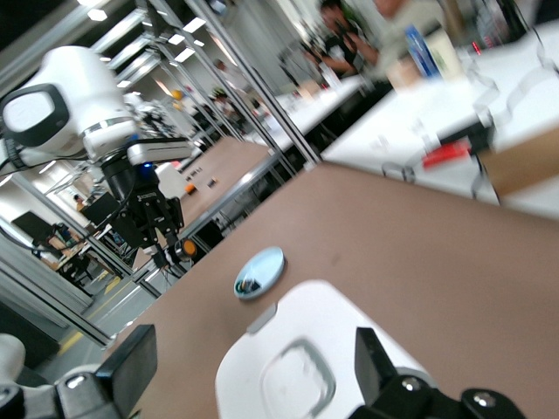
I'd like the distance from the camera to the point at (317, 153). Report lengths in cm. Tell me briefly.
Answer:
About 145.5cm.
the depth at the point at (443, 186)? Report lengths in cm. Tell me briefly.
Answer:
That's 77.8cm.
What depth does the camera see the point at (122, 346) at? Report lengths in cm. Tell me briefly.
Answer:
Estimated at 12.8cm.
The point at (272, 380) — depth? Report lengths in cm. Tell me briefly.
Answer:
About 45.9cm.
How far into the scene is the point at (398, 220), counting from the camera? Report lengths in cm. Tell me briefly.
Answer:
Approximately 79.0cm.
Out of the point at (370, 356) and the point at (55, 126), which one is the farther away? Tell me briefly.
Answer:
The point at (55, 126) is the farther one.
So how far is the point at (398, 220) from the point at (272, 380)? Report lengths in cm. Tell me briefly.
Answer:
Around 48.5cm.
